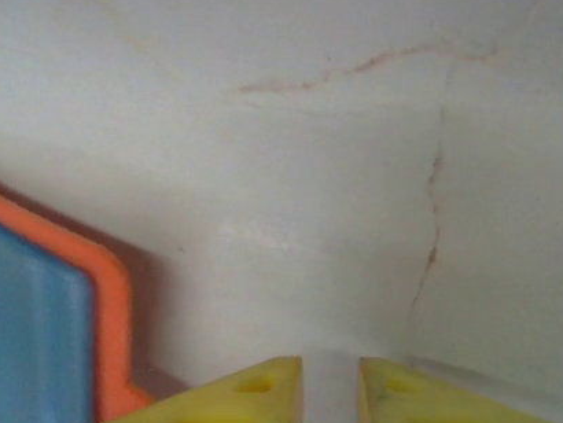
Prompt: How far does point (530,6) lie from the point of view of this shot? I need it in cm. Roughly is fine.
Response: About 7 cm.

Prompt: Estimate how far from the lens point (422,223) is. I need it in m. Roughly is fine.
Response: About 0.09 m.

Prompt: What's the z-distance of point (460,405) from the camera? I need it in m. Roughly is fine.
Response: About 0.07 m.

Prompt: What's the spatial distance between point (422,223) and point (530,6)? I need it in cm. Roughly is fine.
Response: About 4 cm.

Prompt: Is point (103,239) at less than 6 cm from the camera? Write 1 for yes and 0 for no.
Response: 0

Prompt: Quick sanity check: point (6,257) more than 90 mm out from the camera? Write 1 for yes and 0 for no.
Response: 1

